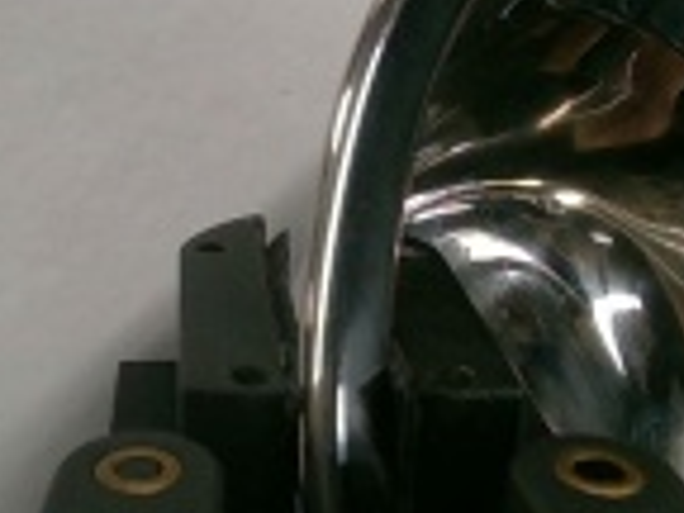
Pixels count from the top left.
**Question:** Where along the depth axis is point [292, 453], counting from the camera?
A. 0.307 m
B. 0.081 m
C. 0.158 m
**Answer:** B

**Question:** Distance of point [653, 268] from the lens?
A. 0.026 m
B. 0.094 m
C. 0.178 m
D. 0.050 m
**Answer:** C

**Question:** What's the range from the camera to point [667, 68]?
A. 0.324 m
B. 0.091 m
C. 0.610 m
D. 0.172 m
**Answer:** D

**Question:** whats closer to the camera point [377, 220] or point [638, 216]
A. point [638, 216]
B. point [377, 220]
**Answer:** B

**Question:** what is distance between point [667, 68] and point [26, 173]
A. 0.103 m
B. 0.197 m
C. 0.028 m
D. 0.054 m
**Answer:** A

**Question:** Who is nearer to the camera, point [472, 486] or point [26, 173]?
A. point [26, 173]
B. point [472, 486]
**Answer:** B

